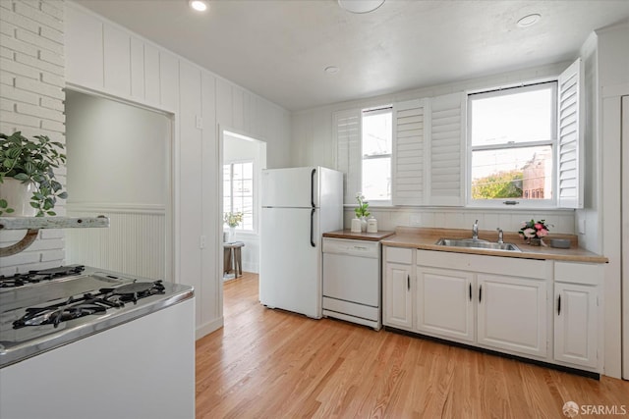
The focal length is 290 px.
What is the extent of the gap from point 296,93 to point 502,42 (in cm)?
207

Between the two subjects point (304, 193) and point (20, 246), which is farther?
point (304, 193)

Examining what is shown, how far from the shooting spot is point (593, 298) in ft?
6.93

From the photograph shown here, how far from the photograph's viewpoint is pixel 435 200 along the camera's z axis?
3.25 meters

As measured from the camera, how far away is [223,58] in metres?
2.63

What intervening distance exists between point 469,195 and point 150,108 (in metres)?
3.15

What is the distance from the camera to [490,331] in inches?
96.0

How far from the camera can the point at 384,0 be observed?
1863 millimetres

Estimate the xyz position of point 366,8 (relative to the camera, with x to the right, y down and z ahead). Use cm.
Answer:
(34, -131, 192)

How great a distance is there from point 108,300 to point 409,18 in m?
2.38

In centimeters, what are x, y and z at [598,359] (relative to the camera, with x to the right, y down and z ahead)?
(202, 107, 210)

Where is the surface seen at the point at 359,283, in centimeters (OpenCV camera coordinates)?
(46, 76, 305)

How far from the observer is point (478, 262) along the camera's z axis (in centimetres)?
248

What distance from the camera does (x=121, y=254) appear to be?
331cm

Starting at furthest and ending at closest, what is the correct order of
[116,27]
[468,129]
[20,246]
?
[468,129] > [116,27] > [20,246]

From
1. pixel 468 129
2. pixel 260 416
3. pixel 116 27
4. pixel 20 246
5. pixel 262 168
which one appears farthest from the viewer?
pixel 262 168

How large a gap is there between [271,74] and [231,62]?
422 millimetres

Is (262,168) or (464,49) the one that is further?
(262,168)

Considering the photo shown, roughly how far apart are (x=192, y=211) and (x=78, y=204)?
204cm

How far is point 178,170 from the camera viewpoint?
2.61 metres

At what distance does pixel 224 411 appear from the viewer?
182 cm

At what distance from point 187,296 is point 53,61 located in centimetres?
175

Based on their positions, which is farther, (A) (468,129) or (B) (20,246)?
(A) (468,129)
